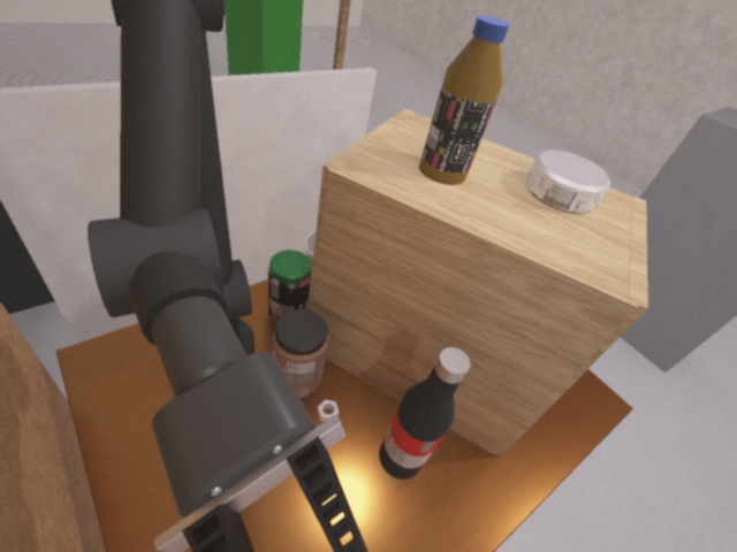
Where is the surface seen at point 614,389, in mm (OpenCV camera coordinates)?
(1038, 479, 1719)

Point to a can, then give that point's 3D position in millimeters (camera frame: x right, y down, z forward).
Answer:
(567, 182), at (209, -99, 428)

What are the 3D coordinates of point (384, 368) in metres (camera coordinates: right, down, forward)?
(0.022, 0.133, 0.582)

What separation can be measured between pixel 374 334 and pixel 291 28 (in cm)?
236.6

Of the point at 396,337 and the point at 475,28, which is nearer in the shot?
the point at 475,28

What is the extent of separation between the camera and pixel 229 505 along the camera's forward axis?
20.8cm

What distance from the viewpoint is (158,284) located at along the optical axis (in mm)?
276

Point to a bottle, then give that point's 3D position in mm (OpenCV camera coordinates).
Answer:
(465, 105), at (93, -163, 388)

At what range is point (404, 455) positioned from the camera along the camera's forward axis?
48.2 cm

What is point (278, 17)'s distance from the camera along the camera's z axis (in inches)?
88.41

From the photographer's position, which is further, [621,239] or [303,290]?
[303,290]

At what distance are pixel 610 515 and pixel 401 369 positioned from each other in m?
1.266

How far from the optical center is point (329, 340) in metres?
0.607

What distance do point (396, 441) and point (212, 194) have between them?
34.5cm

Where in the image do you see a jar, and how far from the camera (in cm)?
[301, 349], 50.4 cm

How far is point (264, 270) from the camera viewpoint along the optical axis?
1152 millimetres

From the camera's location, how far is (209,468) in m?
0.203

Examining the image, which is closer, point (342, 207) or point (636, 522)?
point (342, 207)

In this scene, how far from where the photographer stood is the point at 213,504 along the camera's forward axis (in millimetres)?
203

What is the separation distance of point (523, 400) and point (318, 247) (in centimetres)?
30.9
